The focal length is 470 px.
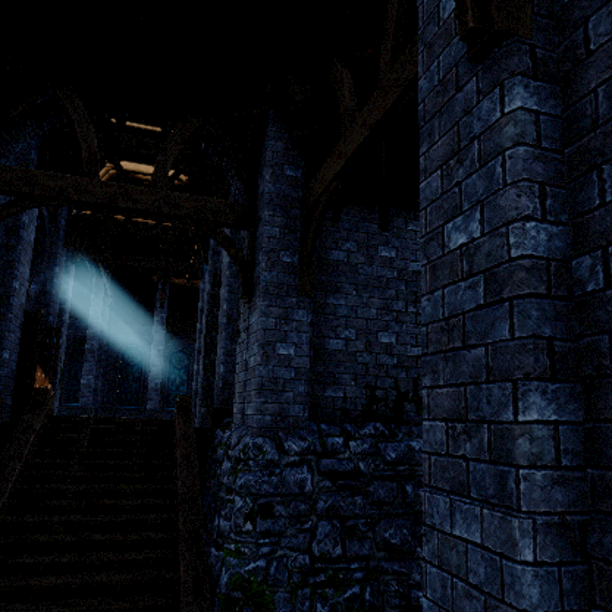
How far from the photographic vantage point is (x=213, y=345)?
40.9 feet

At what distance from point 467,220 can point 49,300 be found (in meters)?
13.5

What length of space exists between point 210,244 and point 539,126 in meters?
13.7

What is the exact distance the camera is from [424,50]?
326 centimetres

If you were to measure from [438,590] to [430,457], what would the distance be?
0.68 meters

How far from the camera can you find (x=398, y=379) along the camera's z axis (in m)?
8.07

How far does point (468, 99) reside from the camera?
272cm

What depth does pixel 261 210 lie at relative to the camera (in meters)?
7.88

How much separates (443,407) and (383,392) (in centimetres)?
545

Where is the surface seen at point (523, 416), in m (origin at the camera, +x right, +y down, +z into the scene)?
(0.94, 0.49, 2.07)

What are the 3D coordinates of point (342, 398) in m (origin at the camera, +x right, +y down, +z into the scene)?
(0.58, 1.54, 7.67)

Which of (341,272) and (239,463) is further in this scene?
(341,272)

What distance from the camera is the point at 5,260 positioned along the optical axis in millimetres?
9634

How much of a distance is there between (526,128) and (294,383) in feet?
17.6

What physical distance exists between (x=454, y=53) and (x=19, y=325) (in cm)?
1046

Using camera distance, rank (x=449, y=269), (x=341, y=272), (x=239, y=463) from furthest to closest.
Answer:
1. (x=341, y=272)
2. (x=239, y=463)
3. (x=449, y=269)

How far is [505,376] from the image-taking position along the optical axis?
218 cm

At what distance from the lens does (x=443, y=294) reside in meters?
2.72

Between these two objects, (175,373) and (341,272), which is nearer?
(341,272)

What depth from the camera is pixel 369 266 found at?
27.4 ft

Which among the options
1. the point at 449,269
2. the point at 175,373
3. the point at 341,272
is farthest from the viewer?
the point at 175,373

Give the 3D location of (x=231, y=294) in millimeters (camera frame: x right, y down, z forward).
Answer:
(-1798, -241, 11075)

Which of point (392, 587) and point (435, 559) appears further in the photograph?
point (392, 587)
